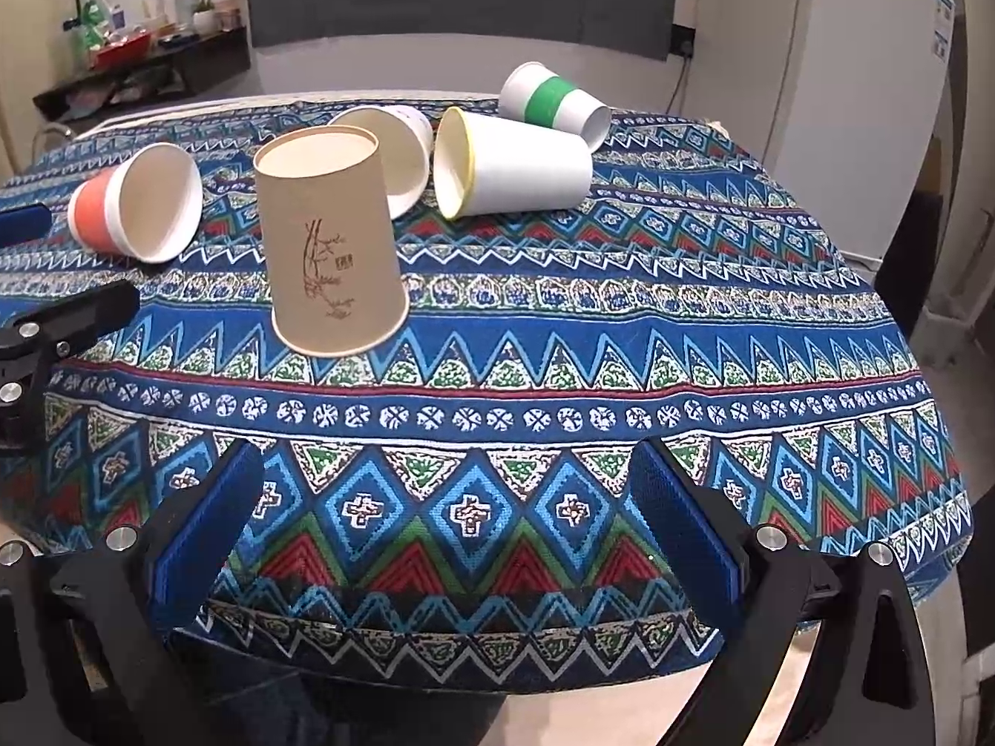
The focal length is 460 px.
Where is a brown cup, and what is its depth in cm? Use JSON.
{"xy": [329, 244], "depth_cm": 17.0}
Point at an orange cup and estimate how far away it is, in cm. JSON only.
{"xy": [137, 203], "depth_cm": 23.4}
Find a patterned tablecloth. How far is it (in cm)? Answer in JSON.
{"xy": [590, 340], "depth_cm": 21.5}
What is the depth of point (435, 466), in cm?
16.5
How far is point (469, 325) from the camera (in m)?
0.222
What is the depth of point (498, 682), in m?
0.108
